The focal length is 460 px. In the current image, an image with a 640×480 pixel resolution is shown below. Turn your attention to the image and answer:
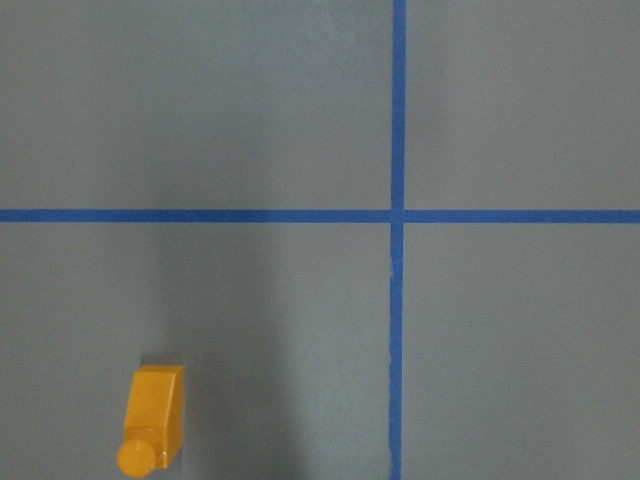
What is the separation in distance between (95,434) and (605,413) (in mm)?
402

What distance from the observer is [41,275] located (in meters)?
0.359

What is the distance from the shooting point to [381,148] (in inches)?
13.90

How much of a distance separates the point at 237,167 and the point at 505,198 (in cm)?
20.7

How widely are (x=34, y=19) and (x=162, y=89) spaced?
111mm

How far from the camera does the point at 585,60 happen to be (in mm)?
349

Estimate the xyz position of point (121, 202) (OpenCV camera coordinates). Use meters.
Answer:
(-0.154, -0.028, 0.356)

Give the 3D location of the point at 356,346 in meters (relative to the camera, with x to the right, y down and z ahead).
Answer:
(0.027, 0.084, 0.361)

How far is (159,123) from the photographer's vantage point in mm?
353

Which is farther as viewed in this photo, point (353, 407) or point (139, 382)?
point (353, 407)

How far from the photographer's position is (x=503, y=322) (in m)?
0.359

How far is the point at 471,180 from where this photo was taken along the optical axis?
0.354m

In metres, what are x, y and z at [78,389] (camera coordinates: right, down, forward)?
(-0.191, 0.119, 0.363)

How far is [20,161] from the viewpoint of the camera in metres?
0.354

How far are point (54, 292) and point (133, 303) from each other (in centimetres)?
6.2

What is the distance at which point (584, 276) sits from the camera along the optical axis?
0.357 meters

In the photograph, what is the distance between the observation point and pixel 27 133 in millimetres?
353

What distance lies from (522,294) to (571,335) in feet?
0.166

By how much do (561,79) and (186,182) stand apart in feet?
0.971
